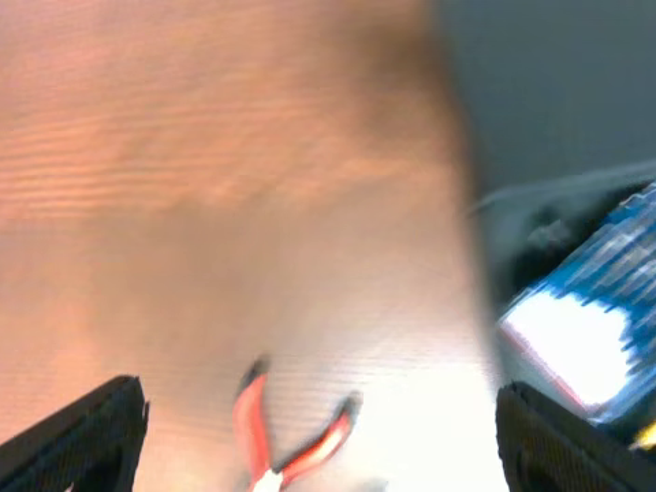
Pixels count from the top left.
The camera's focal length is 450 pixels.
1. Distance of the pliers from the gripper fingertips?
25.5 centimetres
